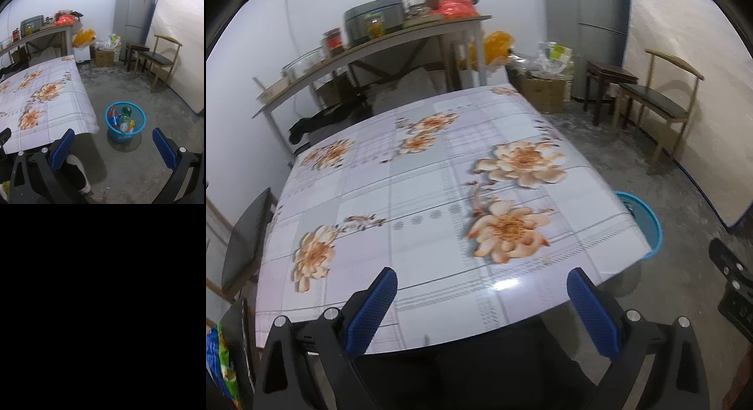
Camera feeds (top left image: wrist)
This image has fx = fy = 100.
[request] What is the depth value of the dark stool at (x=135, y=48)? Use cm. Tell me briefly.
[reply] About 110.8 cm.
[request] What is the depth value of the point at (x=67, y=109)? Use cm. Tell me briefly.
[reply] About 24.4 cm.
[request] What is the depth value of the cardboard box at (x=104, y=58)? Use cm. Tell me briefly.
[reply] About 136.9 cm.
